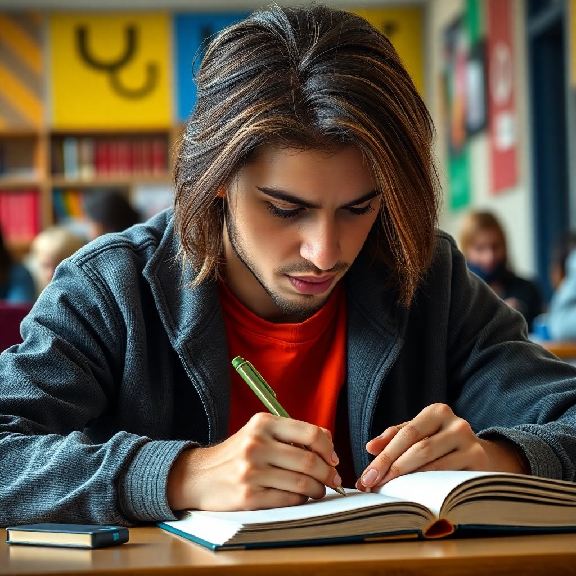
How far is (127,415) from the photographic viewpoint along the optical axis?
122cm

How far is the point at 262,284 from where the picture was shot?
125cm

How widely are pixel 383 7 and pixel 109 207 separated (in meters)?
3.76

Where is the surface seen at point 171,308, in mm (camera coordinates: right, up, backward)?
(-162, -29, -1261)

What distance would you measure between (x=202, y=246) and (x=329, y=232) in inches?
8.9

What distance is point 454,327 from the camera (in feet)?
4.49

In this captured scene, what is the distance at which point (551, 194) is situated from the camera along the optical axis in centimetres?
496

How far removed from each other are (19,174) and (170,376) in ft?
19.7

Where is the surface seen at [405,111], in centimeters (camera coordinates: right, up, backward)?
(16, 24, -122)

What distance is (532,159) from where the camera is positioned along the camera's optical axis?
16.3ft

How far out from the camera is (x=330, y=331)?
4.51ft

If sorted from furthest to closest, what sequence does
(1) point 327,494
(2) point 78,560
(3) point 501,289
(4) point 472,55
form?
(4) point 472,55, (3) point 501,289, (1) point 327,494, (2) point 78,560

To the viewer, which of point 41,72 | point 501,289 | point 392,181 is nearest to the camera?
point 392,181

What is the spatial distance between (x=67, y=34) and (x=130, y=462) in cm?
644

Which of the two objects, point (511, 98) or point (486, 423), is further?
point (511, 98)

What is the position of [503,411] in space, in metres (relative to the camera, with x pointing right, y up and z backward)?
(0.31, -0.18, -1.29)

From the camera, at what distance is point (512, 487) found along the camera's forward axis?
87cm

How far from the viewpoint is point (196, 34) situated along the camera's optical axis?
6.89 meters

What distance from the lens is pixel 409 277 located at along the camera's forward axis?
51.2 inches

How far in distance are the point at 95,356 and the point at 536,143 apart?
4236 mm

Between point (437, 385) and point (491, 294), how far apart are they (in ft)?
0.63

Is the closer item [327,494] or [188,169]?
[327,494]

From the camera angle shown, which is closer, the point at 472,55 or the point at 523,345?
the point at 523,345
